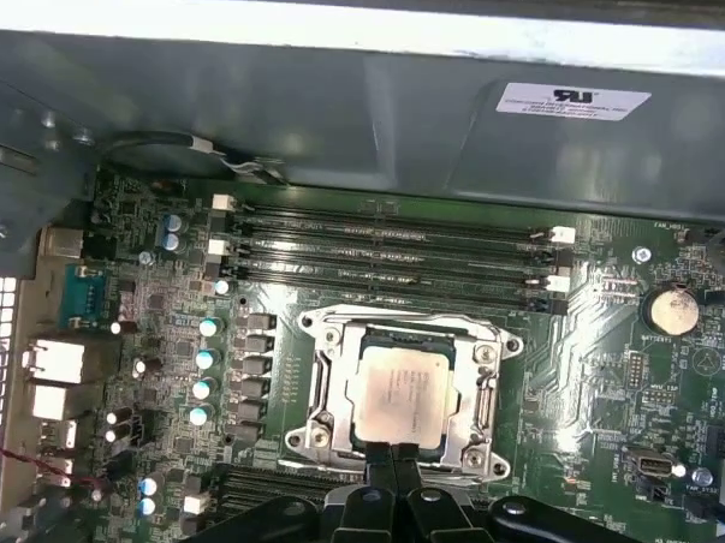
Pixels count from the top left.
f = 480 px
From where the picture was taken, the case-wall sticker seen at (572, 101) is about 108 mm away.
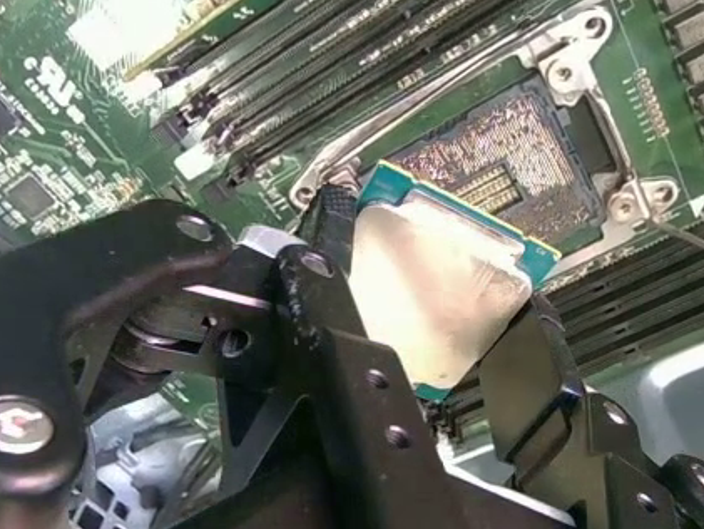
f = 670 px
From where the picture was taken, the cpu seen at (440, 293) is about 144 mm away.
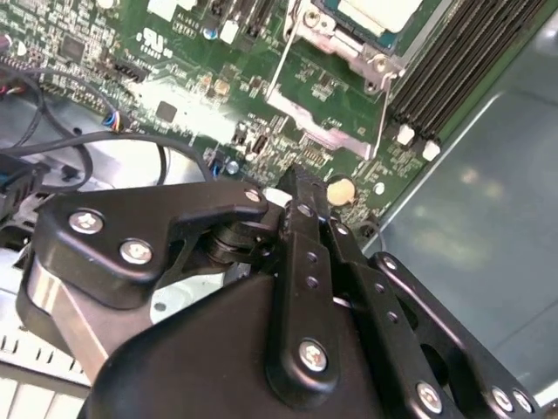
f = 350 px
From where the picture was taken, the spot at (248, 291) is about 79 mm away.
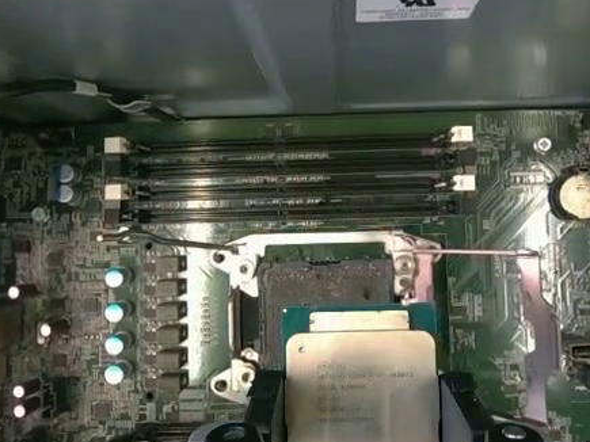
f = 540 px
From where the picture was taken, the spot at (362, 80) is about 195 mm away.
